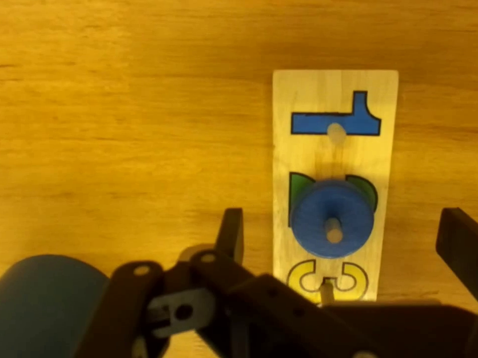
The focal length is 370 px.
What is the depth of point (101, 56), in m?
0.167
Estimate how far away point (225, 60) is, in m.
0.165
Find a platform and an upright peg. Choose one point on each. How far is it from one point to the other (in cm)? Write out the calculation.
Platform: at (301, 154), depth ≈ 17.5 cm
Upright peg: at (333, 231), depth ≈ 16.7 cm
Gap in the image plane ≈ 3.9 cm
Depth gap = 17.5 − 16.7 = 0.8 cm
Straight-line distance = √(gap in the image plane² + depth gap²) = √(3.9² + 0.8²) = 4.0 cm
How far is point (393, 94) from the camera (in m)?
0.165
